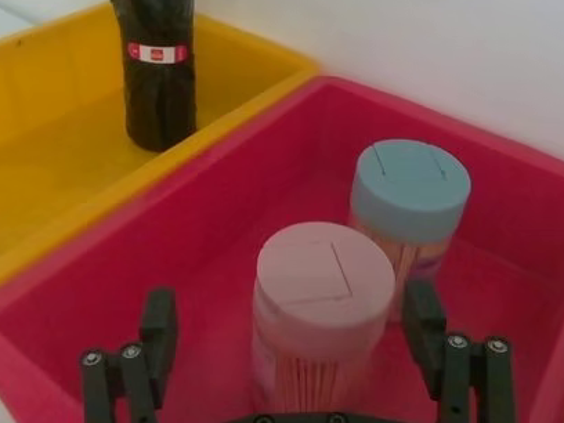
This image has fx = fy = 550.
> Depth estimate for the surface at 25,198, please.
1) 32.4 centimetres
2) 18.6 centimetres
1
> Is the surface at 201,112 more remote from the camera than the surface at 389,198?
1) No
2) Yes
2
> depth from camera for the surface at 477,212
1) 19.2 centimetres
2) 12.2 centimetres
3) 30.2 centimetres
3
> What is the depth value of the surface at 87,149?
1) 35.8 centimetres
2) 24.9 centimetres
1
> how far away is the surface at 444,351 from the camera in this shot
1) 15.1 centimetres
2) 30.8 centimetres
1
